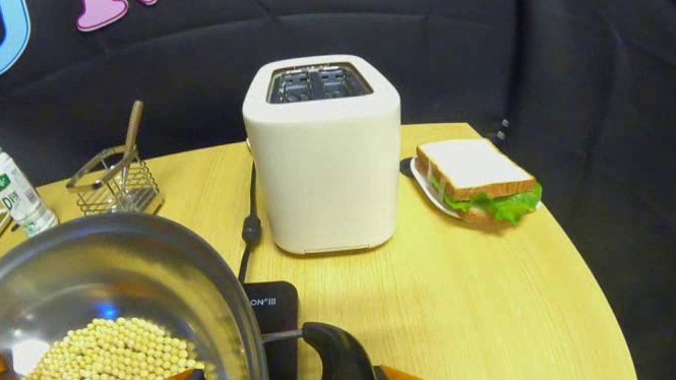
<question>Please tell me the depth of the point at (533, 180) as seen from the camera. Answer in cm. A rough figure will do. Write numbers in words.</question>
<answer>Thirty-two centimetres</answer>
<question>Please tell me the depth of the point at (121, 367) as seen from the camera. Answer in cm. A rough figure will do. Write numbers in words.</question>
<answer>Fifteen centimetres</answer>
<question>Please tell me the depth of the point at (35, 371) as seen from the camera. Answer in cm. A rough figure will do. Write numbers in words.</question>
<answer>Thirteen centimetres</answer>
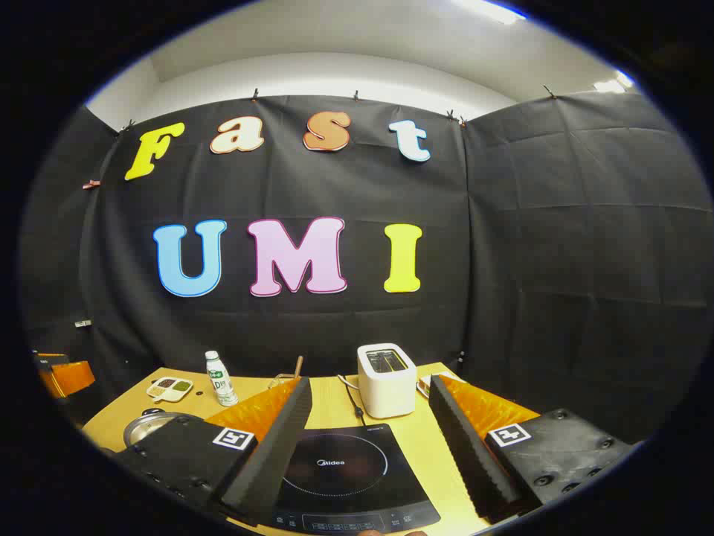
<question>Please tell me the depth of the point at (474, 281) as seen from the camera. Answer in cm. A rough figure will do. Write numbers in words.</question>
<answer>One hundred eight centimetres</answer>
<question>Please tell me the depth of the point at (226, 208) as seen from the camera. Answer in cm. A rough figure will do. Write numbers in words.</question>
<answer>Eighty-three centimetres</answer>
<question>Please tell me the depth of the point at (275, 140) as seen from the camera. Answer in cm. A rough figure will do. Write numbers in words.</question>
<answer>Ninety centimetres</answer>
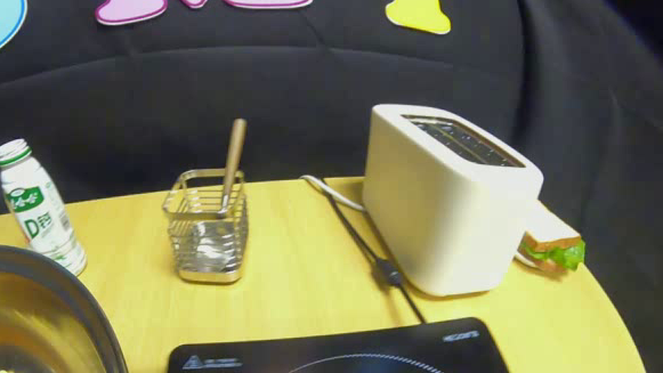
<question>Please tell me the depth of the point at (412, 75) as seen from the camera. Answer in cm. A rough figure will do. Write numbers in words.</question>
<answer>Seventy-seven centimetres</answer>
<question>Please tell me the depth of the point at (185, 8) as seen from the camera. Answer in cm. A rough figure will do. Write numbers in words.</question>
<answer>Fifty-four centimetres</answer>
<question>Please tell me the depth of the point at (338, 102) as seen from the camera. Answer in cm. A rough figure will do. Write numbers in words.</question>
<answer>Seventy-three centimetres</answer>
